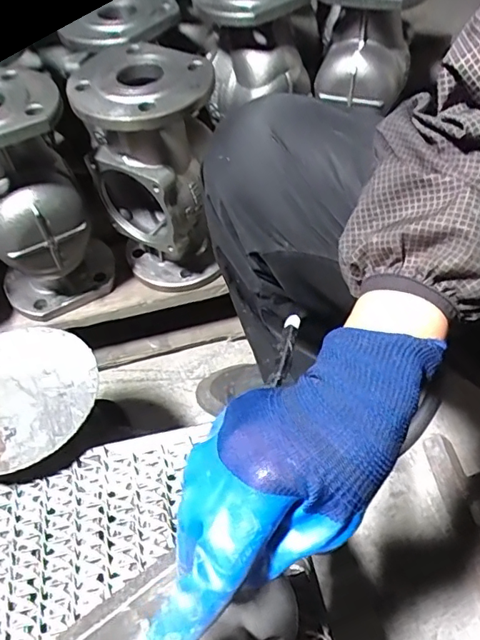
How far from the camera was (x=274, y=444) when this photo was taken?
9.31 inches

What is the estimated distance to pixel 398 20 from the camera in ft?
2.34

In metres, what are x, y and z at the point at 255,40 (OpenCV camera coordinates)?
(0.021, -0.374, 0.671)

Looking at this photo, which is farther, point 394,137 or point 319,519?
point 394,137

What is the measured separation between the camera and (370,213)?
29.7 cm

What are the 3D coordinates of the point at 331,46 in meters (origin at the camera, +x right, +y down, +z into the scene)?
(0.138, -0.415, 0.761)

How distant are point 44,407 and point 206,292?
31.4 centimetres

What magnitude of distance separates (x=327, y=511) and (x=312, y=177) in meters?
0.24

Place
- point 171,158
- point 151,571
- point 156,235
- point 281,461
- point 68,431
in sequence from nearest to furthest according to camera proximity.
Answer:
1. point 281,461
2. point 151,571
3. point 68,431
4. point 171,158
5. point 156,235

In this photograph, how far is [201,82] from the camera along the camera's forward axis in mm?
526

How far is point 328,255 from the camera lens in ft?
1.26

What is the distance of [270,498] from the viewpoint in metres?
0.22

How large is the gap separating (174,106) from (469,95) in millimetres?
303

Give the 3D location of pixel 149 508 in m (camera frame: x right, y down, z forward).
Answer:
(-0.083, 0.174, 0.462)

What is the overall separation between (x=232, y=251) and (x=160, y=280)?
1.000ft

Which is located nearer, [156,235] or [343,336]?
[343,336]

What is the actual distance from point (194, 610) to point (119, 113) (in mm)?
428

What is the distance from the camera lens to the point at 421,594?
0.58 m

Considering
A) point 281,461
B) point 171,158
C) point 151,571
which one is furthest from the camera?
point 171,158

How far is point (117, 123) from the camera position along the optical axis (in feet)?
1.63

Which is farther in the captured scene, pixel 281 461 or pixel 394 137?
pixel 394 137

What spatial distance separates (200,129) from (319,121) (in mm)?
239

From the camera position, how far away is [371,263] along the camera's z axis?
29.2 centimetres
